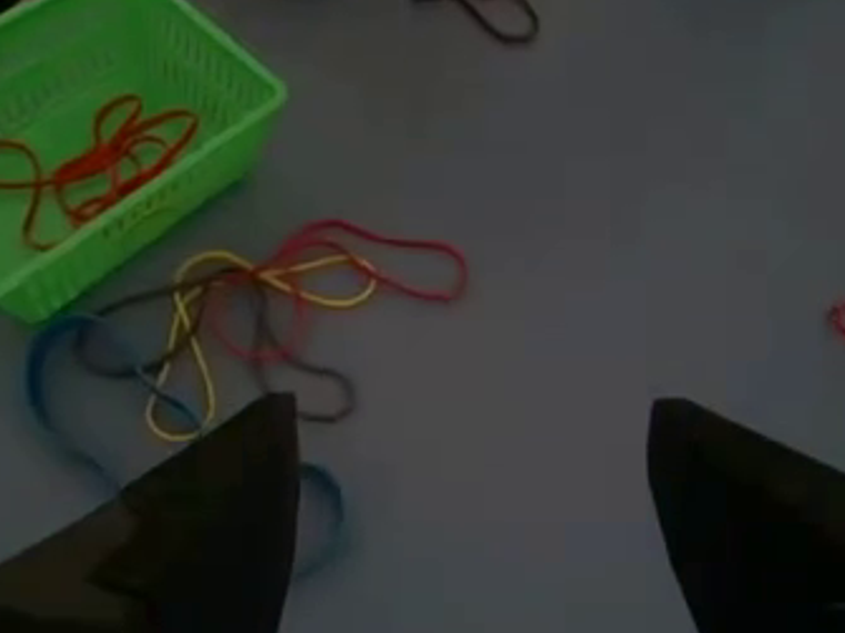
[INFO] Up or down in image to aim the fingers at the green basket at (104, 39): Up.
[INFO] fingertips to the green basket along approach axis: 31.0 cm.
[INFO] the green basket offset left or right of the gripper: Left 15.6 cm.
